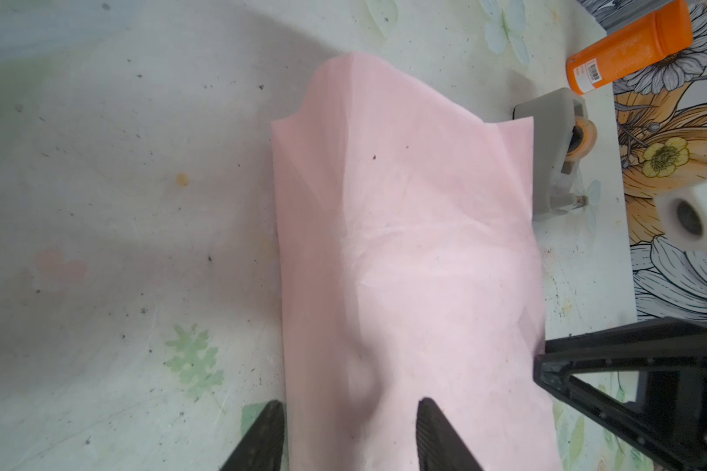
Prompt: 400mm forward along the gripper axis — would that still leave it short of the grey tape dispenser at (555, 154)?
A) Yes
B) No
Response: B

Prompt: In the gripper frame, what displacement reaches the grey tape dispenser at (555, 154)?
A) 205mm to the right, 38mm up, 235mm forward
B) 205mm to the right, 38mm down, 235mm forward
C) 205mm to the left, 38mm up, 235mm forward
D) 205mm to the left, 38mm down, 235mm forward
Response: A

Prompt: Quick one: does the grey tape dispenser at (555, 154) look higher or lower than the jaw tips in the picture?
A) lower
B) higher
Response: B

